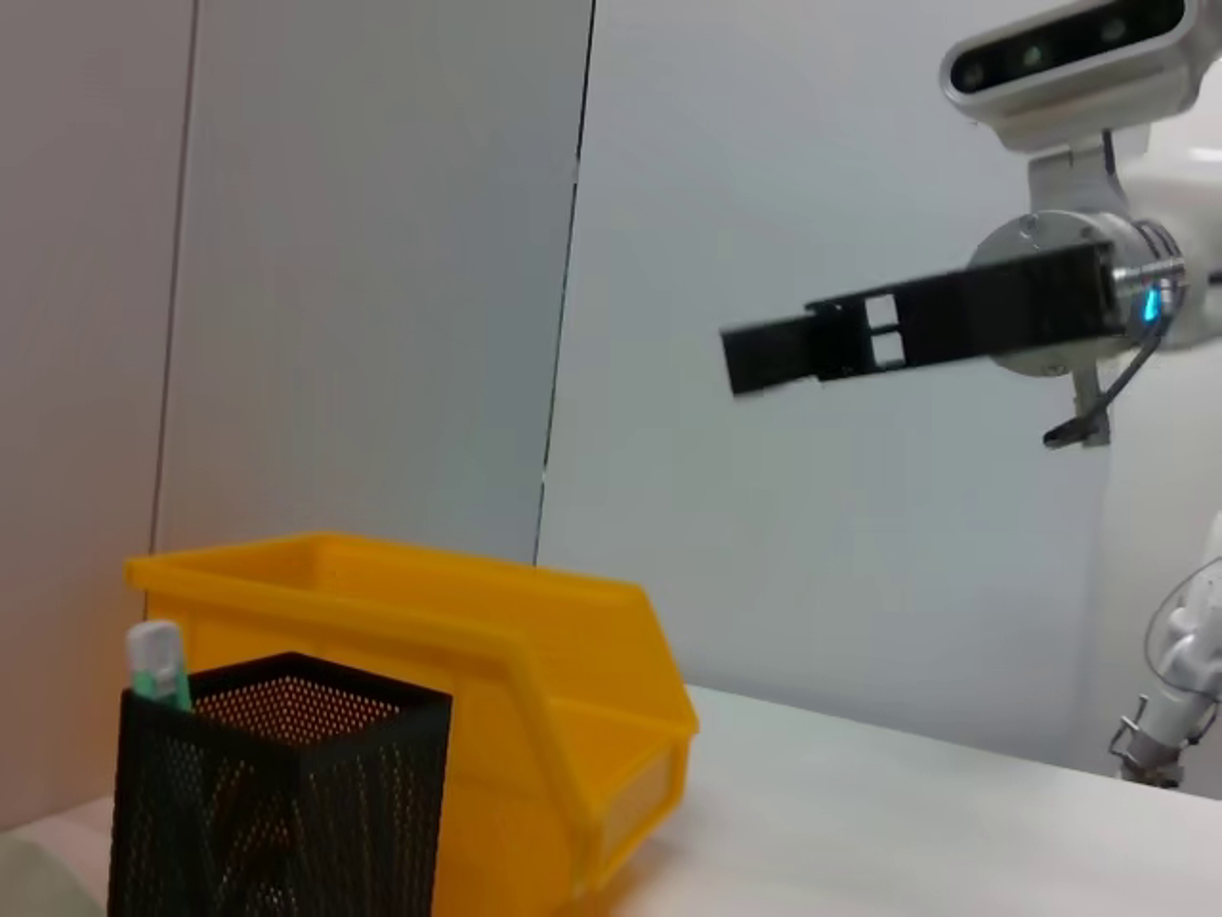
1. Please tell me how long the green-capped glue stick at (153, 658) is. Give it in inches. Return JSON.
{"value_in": 1.0}
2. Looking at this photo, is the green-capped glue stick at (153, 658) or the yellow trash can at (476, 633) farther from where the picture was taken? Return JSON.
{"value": "yellow trash can"}
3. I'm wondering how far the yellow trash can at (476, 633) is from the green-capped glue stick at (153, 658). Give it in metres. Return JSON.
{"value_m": 0.118}
